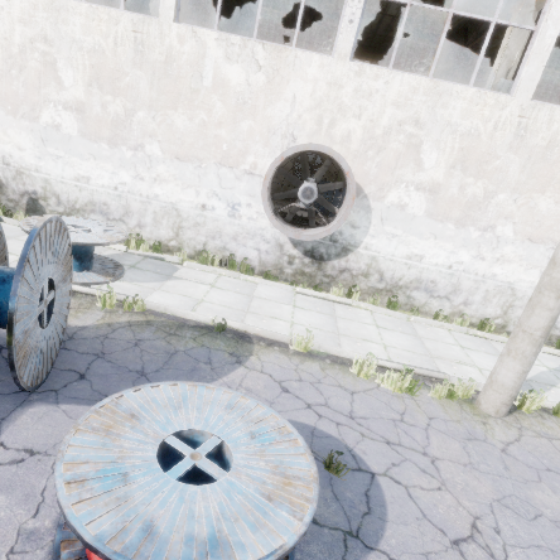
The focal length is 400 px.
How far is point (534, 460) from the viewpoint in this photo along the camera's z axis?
230 inches

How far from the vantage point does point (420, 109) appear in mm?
9827

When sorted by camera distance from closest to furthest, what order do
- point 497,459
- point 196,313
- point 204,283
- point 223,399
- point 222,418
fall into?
point 222,418 < point 223,399 < point 497,459 < point 196,313 < point 204,283

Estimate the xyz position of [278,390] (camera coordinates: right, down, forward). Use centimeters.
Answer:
(-4, 169, 599)

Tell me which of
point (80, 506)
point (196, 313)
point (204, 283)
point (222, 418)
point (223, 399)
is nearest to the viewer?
point (80, 506)

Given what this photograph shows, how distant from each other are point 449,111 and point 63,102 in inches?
367

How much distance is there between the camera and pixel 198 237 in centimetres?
1100

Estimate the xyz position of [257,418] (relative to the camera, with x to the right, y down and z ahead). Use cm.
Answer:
(-22, 136, 383)

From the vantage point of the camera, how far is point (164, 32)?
969 cm

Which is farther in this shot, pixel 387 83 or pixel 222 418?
pixel 387 83

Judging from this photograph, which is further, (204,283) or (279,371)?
(204,283)

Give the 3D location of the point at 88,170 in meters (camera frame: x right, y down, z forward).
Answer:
(-5.08, -2.84, 10.68)

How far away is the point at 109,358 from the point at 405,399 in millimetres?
4742

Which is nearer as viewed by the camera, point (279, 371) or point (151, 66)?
point (279, 371)

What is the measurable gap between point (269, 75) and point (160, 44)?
2.63m

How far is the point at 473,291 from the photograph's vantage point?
431 inches

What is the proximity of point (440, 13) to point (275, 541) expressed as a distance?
73.7 ft

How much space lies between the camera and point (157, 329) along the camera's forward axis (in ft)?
22.6

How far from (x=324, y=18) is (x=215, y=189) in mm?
17270

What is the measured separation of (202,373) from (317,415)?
1795 mm

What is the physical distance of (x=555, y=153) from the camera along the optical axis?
32.5 ft

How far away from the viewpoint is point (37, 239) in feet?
13.4

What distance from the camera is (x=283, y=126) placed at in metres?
10.1
